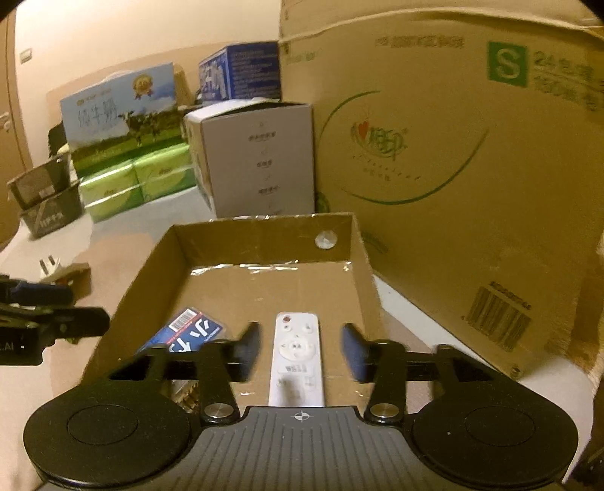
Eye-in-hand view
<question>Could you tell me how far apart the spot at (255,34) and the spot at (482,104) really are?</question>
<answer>187.8 centimeters.</answer>
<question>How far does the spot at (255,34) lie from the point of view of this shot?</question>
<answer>136.7 centimeters.</answer>
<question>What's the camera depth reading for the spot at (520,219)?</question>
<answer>14.5 centimeters.</answer>
